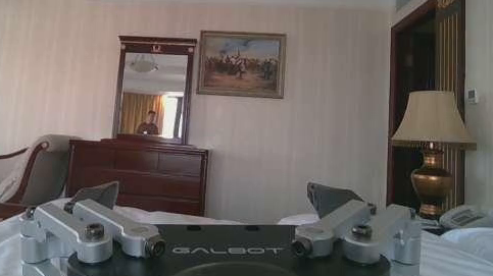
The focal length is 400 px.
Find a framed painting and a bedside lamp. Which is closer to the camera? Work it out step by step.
Framed painting: at (241, 64), depth: about 378.9 cm
Bedside lamp: at (431, 125), depth: about 221.9 cm
Comparison: 221.9 < 378.9
Closer to the camera: bedside lamp
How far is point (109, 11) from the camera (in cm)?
398.7
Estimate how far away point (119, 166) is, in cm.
330.9
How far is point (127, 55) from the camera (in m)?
3.866
